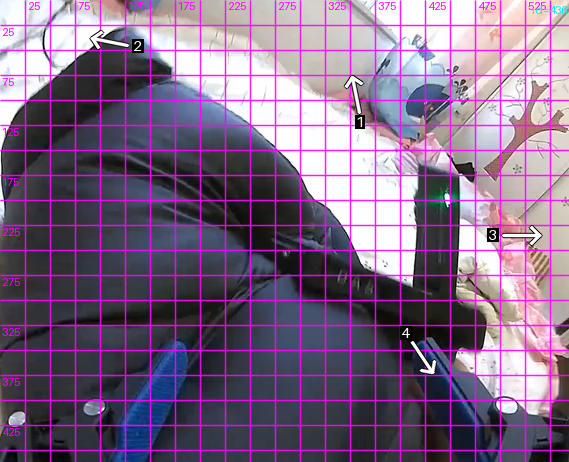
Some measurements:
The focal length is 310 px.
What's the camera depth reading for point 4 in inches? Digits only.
3.5

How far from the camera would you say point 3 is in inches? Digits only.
47.9

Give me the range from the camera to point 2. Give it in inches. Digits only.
17.4

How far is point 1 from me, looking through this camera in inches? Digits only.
47.9

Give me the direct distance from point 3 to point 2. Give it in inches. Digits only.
76.1

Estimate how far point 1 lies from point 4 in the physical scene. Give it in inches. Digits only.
53.7

